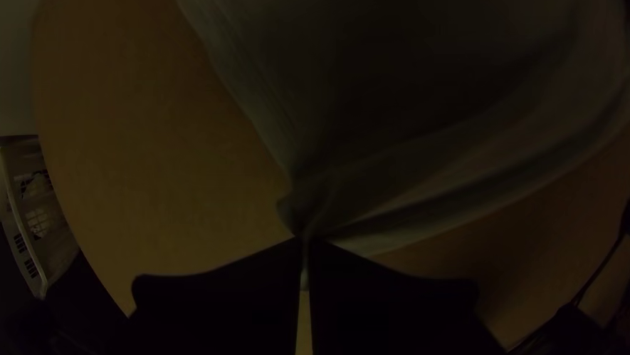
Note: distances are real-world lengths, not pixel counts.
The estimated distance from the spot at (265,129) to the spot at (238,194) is 4.0 centimetres.
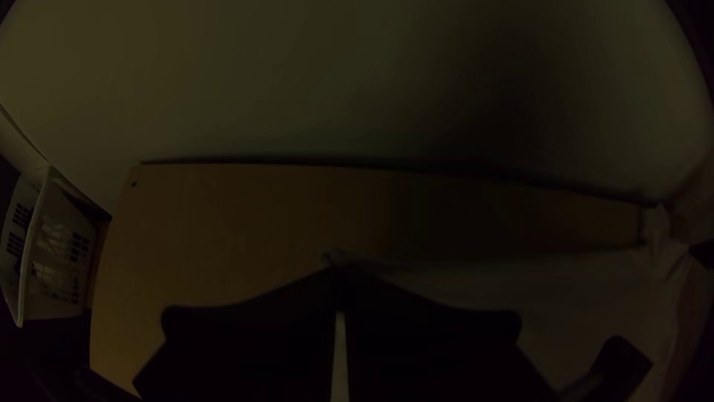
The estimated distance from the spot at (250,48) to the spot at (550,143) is 27.0 centimetres.
